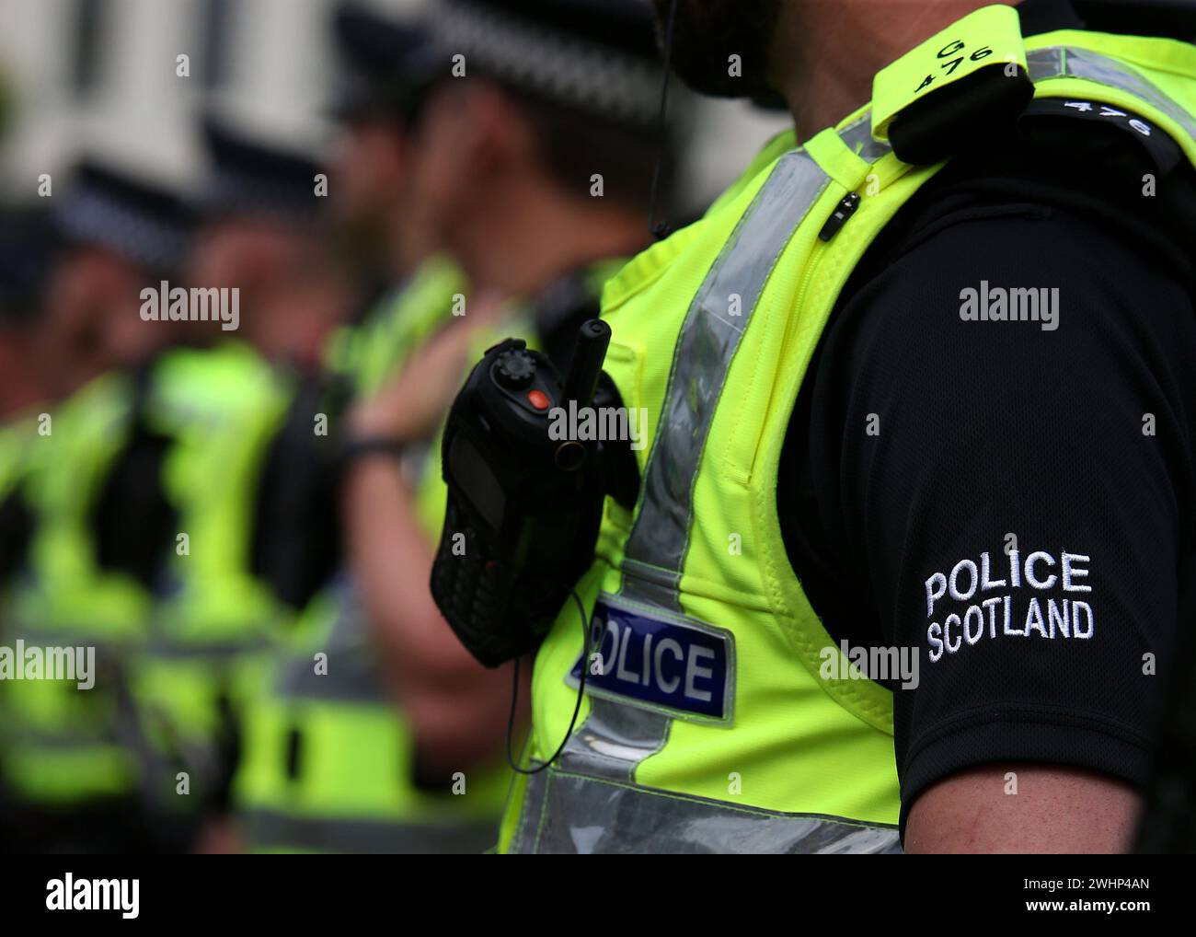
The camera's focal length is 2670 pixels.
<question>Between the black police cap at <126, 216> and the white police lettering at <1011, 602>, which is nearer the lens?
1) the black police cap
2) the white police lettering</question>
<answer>2</answer>
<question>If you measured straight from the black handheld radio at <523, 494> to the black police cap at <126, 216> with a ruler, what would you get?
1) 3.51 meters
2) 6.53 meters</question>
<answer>1</answer>
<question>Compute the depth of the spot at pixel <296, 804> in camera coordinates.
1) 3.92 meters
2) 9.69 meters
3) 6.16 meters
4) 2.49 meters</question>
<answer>4</answer>
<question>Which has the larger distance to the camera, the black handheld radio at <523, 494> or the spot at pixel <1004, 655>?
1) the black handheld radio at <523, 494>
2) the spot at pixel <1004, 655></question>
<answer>1</answer>
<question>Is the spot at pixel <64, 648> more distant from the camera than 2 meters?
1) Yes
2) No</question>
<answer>1</answer>
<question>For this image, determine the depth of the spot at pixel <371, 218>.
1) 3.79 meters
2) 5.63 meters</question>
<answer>1</answer>
